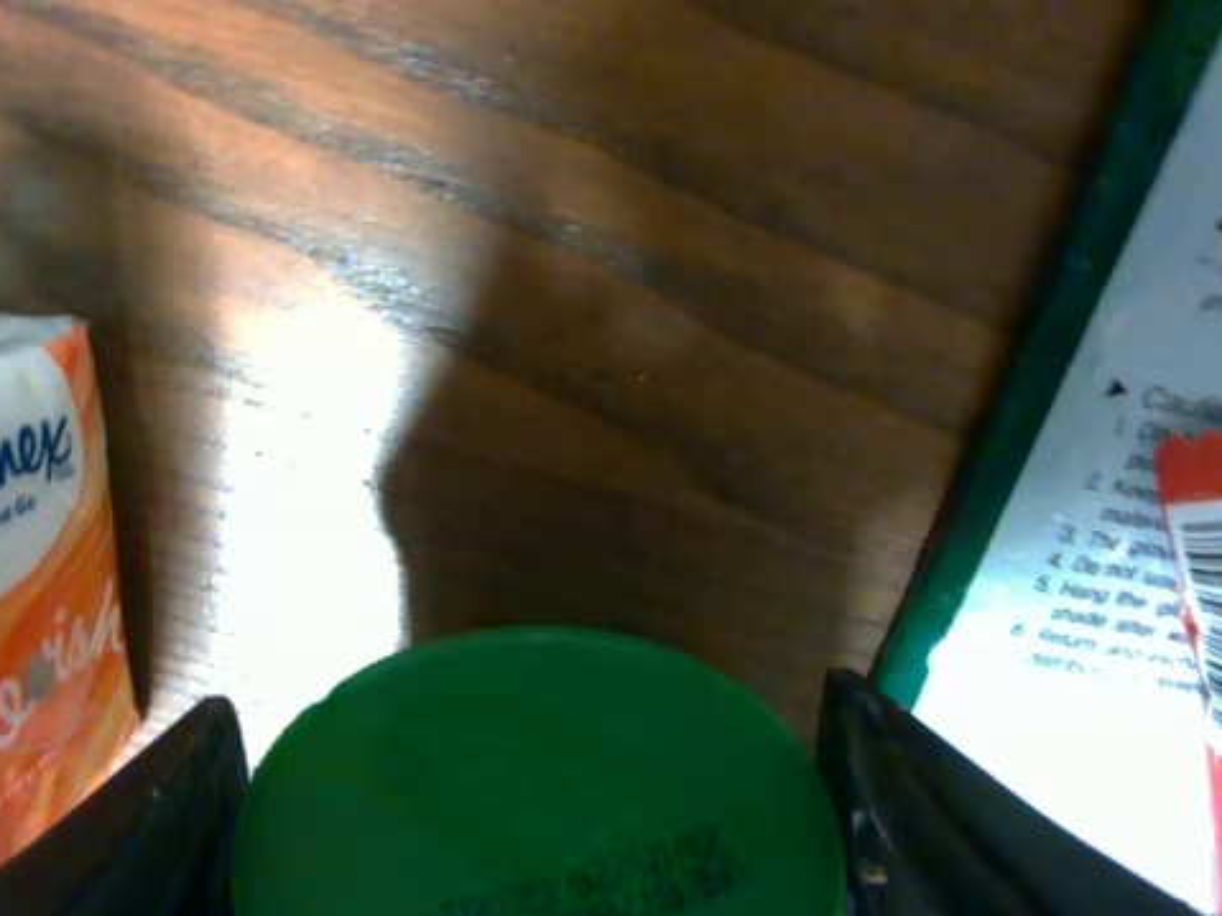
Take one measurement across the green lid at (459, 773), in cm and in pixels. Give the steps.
True size ≈ 5.6 cm
Endpoints: (258, 773), (815, 773)
Apparent size = 815 - 258 = 557 px
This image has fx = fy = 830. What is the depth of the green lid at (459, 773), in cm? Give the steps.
Distance = focal length * true size / apparent size = 830 * 5.6 / 557 = 8.3 cm
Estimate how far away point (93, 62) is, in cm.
9.9
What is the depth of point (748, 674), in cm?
12.0
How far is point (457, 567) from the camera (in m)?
0.12
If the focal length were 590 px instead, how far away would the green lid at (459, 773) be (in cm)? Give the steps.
Distance = focal length * true size / apparent size = 590 * 5.6 / 557 = 5.9 cm
